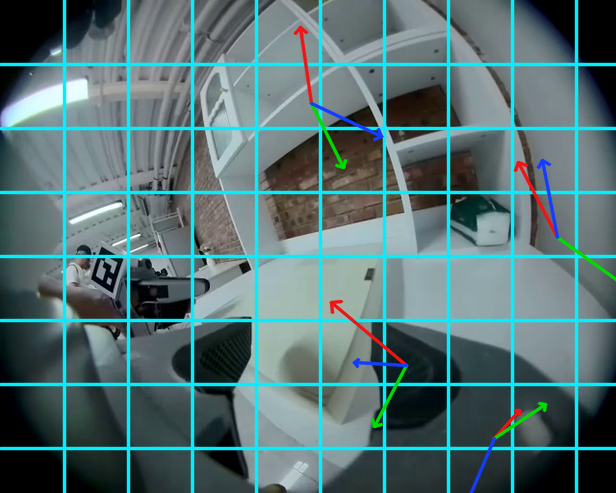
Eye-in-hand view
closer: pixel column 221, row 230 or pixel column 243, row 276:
pixel column 243, row 276
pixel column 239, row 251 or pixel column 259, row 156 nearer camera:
pixel column 259, row 156
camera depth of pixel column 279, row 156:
26 inches
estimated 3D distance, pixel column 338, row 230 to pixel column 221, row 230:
56 inches
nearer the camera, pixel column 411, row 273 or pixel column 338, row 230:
pixel column 411, row 273
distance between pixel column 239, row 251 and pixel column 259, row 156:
42 inches
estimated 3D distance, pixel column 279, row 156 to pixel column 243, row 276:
25 inches
